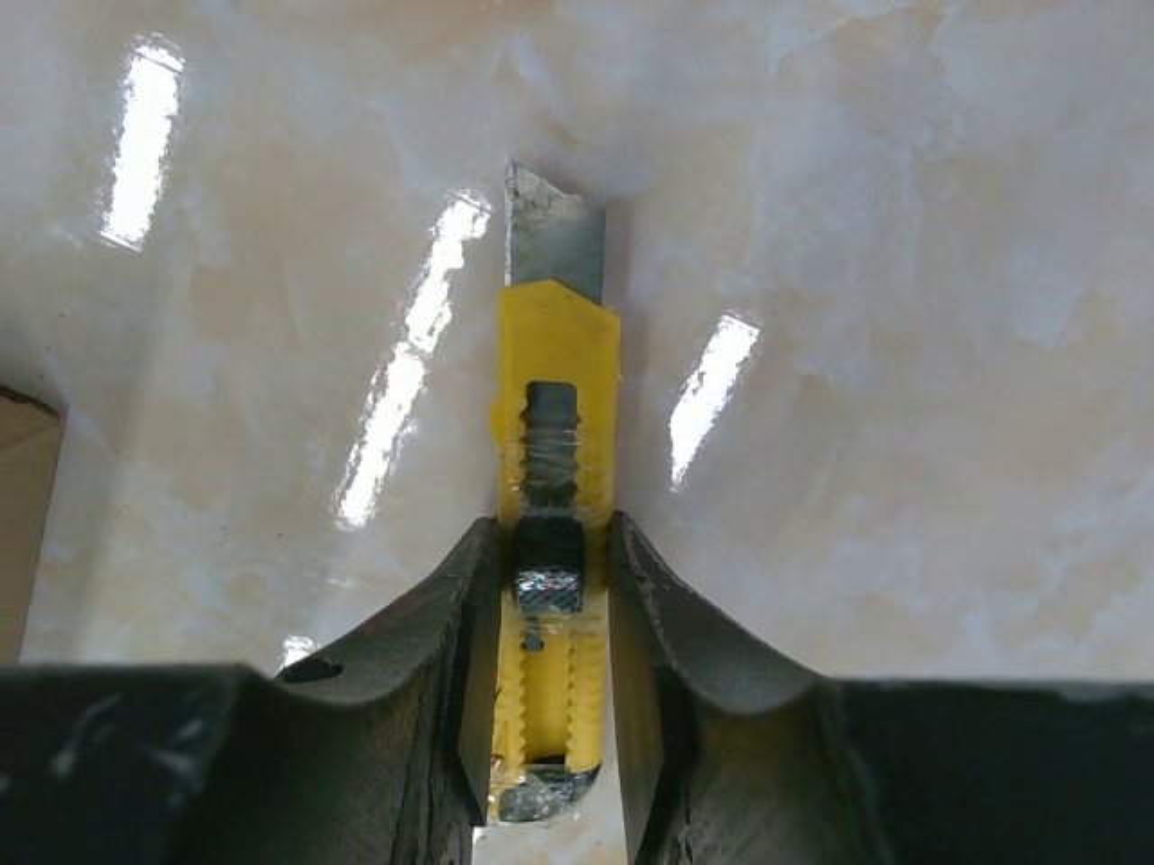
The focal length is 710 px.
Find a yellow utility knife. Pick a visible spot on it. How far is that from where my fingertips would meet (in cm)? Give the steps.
Where the fingertips would meet: at (559, 534), depth ≈ 14.9 cm
Yellow utility knife: at (554, 413), depth ≈ 13.2 cm
Forward = object depth − fingertip depth = 13.2 − 14.9 = -1.7 cm
Right of the fingertips ≈ 0.0 cm
Down from the fingertips ≈ -2.5 cm
Distance = √(forward² + right² + down²) = √((-1.7)² + 0.0² + (-2.5)²) = 3.0 cm
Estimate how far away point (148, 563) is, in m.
0.16
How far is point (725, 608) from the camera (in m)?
0.16
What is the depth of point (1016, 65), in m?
0.12
